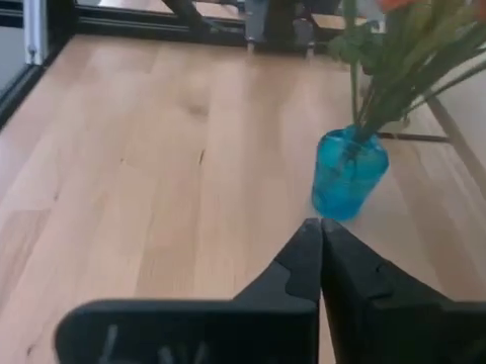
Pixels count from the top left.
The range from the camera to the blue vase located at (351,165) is 30.7 cm.
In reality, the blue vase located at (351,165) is 6.5 cm wide.
